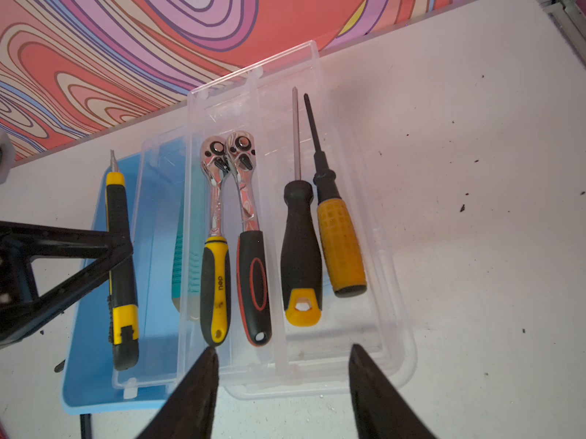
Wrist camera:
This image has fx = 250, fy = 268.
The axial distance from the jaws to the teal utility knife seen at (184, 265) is 8.1 cm.
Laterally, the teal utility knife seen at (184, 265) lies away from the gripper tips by 6.4 cm left.
